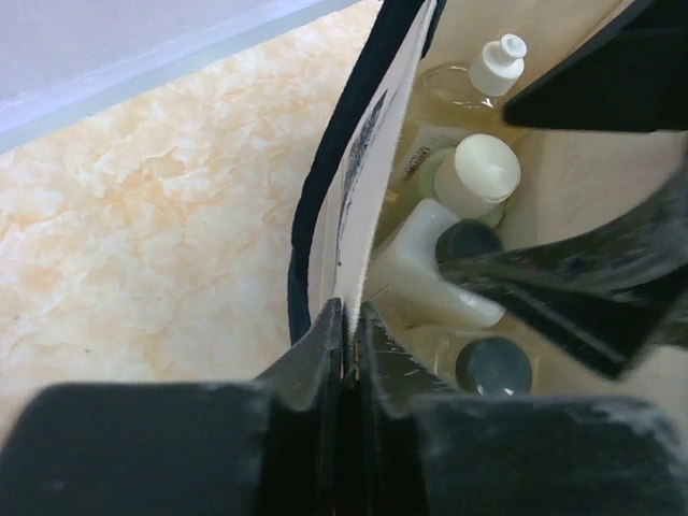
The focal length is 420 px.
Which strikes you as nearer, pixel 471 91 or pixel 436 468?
pixel 436 468

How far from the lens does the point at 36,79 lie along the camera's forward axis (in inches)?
14.39

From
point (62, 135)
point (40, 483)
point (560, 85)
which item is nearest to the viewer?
point (40, 483)

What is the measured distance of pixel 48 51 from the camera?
0.354 meters

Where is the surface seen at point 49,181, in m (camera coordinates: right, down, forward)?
(-0.257, -0.067, 0.356)

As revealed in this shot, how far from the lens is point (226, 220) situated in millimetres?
380

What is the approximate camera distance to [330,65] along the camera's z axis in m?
0.463

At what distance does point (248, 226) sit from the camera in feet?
1.255

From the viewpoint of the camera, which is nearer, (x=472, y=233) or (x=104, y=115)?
(x=472, y=233)

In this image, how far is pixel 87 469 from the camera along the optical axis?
0.100ft

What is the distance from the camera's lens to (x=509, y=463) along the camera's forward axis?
0.030 metres

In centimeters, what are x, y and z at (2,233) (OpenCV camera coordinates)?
(-28.0, -2.0, 33.5)

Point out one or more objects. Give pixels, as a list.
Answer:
- canvas bag [355, 215]

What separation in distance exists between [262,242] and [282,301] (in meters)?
0.057

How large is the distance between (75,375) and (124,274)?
0.276 ft

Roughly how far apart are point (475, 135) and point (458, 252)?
99 mm

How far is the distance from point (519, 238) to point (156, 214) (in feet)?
0.974

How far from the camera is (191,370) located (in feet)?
1.096
